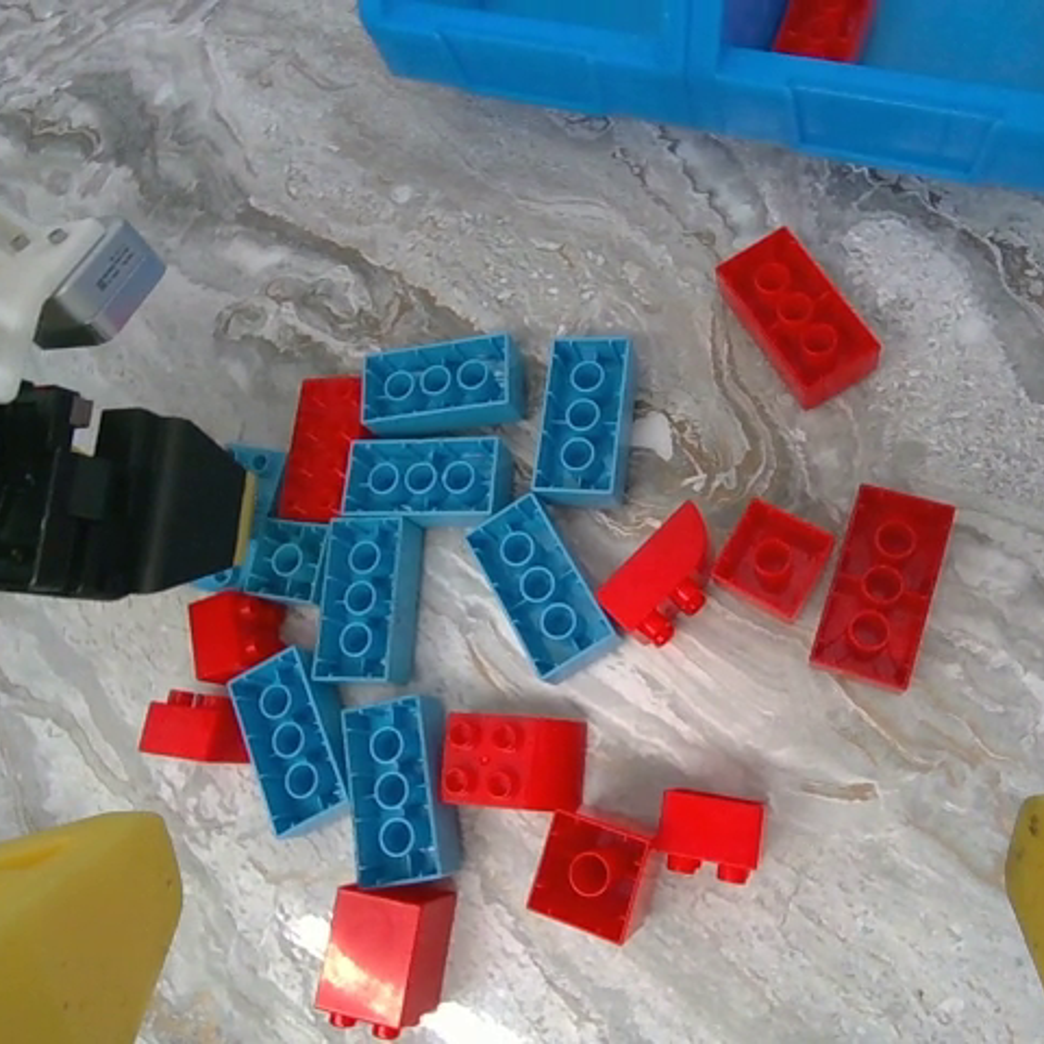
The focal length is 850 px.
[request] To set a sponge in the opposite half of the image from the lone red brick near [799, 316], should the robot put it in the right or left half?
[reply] left
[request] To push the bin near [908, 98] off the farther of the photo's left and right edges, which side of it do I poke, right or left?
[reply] right
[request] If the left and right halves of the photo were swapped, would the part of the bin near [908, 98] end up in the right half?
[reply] no
